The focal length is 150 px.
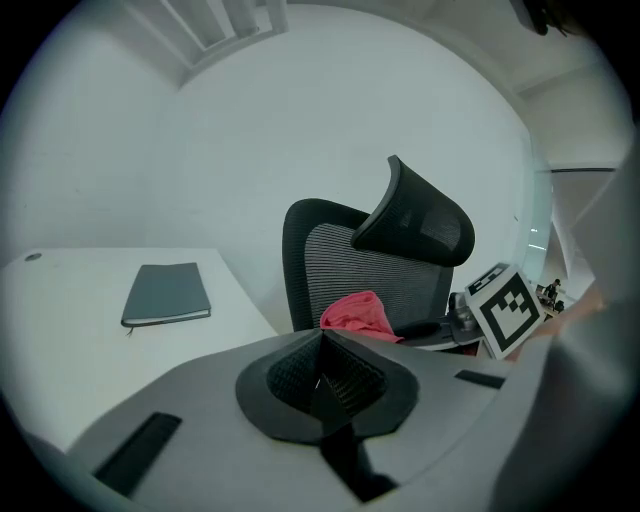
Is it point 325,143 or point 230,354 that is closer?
point 230,354

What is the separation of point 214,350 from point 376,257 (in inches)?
12.41

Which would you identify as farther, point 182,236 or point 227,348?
point 182,236

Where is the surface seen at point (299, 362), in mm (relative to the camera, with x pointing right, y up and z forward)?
(-12, -62, 76)

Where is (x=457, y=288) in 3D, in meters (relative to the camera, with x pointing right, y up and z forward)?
(0.780, -0.190, 0.678)

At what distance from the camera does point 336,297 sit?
0.253m

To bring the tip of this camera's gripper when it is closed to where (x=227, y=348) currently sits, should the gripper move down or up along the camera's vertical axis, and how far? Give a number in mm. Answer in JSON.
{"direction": "down", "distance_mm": 81}

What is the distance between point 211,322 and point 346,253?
0.263m

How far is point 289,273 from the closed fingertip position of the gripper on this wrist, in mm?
110

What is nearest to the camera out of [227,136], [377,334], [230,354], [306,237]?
[230,354]

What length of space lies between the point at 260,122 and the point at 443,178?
857 millimetres

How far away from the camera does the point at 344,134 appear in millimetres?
510

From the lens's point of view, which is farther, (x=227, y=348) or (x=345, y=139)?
(x=345, y=139)

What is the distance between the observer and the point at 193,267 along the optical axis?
0.322 meters

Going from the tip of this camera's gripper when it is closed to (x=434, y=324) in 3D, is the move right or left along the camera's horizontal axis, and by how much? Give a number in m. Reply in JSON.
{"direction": "right", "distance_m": 0.142}

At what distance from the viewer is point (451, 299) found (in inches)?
6.46

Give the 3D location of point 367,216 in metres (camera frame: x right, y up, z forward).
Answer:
(0.095, 0.079, 0.293)

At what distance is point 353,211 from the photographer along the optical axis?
276 millimetres

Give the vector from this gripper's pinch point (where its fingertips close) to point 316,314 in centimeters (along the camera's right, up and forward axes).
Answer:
(-1.5, -4.4, 12.7)

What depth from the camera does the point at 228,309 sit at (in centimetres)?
25.3

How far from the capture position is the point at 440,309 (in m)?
0.398

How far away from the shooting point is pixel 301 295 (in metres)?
0.218

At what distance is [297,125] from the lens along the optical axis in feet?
1.620

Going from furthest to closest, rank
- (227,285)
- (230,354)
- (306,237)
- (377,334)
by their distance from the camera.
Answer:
1. (227,285)
2. (306,237)
3. (377,334)
4. (230,354)

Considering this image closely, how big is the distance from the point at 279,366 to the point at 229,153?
2.427ft

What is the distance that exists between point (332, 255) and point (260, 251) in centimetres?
42.9

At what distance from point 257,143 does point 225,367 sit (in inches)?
27.77
